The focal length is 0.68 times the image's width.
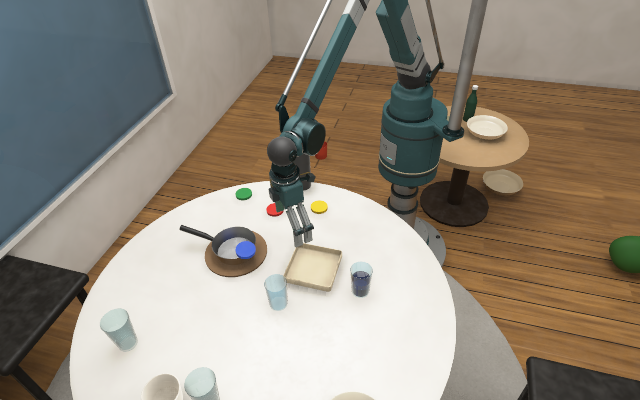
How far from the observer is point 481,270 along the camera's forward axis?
8.131 feet

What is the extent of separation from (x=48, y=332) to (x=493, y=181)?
9.318ft

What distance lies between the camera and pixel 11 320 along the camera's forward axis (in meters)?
1.755

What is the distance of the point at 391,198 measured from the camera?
2.314m

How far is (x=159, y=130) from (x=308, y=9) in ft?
7.096

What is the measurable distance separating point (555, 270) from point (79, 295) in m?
2.451

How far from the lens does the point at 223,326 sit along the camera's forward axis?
54.83 inches

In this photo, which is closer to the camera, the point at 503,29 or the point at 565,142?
the point at 565,142

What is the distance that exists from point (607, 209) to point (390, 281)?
6.843 ft

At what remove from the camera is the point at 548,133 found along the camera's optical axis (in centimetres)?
347.9

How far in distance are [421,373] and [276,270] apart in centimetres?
59.1

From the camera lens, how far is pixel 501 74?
419.3 cm

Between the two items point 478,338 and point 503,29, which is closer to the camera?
point 478,338

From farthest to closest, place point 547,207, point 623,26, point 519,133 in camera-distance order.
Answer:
point 623,26
point 547,207
point 519,133

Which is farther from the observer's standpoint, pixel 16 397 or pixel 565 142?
pixel 565 142

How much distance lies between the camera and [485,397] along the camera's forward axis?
192.4cm

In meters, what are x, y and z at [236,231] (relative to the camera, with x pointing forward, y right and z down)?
(1.652, -0.315, 0.119)

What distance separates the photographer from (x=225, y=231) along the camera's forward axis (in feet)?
5.375

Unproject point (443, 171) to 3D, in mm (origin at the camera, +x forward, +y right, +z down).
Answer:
(3157, 890, -205)

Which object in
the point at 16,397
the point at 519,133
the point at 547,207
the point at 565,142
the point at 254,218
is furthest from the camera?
the point at 565,142

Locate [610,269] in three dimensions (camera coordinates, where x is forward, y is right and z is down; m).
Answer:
(2.458, 1.630, 0.390)

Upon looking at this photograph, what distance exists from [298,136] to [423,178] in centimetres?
99.8

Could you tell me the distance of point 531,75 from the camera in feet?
13.523
